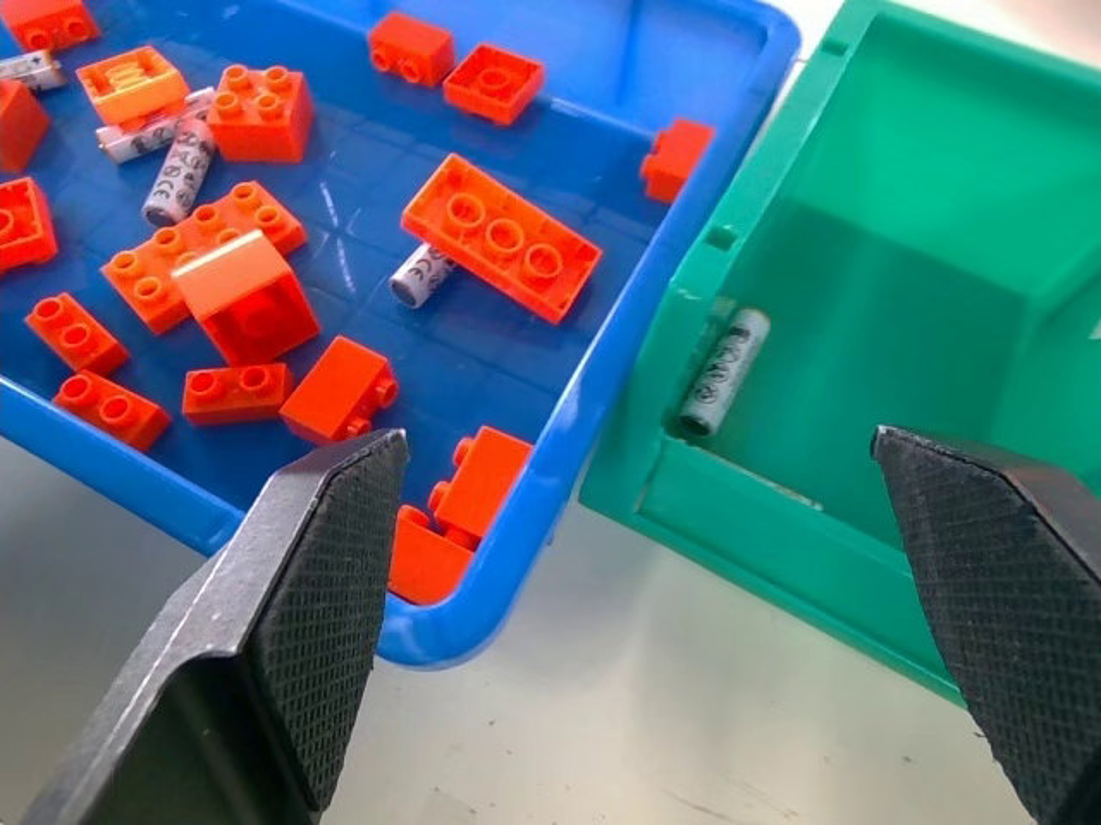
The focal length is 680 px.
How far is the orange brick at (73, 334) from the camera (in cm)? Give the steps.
Real size ≈ 3.3 cm
Endpoints: (40, 301), (110, 370)
Apparent size = √((110 − 40)² + (370 − 301)²) = 98 px
Distance = focal length × real size / apparent size = 680 × 3.3 / 98 = 22.9 cm
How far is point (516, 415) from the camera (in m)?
0.222
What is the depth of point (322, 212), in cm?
25.7
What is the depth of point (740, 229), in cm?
16.4
